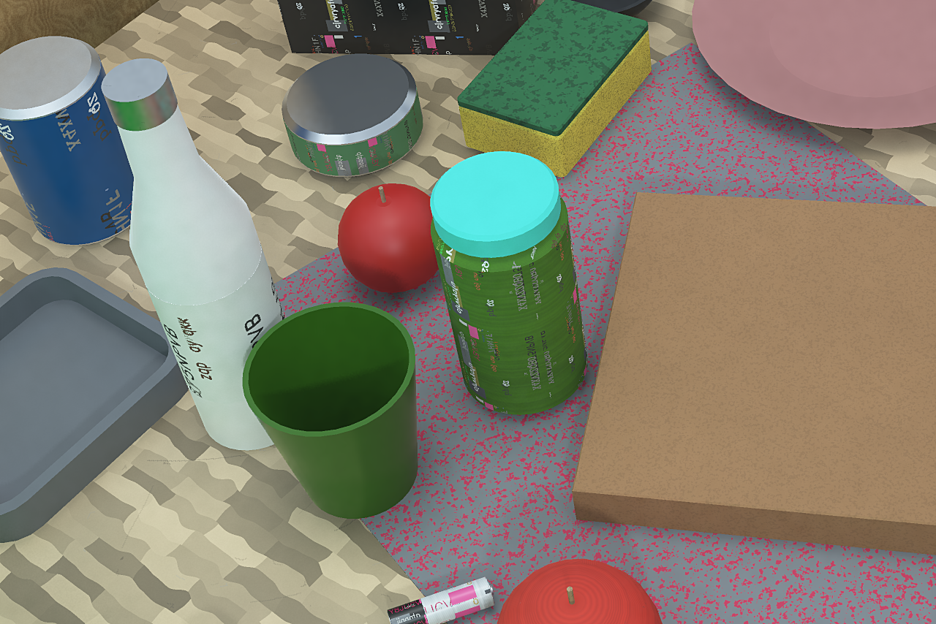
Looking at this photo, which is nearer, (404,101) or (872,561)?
(872,561)

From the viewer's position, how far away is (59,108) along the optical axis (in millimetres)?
930

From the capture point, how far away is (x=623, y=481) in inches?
31.40

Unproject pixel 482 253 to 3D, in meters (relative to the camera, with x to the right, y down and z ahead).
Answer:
(0.007, -0.028, 0.777)

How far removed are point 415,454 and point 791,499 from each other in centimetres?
18.9

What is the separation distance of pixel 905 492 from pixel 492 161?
0.252 m

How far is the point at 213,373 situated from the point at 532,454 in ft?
0.554

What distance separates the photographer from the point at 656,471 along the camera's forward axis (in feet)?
2.621

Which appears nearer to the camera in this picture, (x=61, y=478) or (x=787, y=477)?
(x=787, y=477)

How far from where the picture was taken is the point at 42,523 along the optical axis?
0.864m

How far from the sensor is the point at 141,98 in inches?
28.37

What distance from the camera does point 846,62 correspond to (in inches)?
40.03

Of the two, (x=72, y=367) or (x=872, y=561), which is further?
(x=72, y=367)

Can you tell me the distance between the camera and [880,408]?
806mm

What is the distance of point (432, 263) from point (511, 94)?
0.132 metres

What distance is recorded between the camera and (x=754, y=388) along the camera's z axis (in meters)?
0.825

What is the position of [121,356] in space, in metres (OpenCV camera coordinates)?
(-0.198, 0.025, 0.936)
